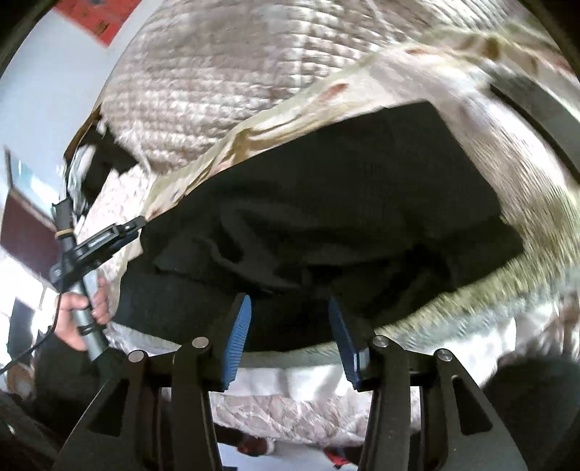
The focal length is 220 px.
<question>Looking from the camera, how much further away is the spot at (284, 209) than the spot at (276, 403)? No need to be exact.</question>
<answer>About 5 centimetres.</answer>
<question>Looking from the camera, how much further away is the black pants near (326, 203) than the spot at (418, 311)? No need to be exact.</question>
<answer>About 6 centimetres.</answer>
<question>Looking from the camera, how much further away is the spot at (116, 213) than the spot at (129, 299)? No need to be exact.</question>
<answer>About 16 centimetres.</answer>
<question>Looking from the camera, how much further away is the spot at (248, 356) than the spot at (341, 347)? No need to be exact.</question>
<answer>About 8 centimetres.</answer>
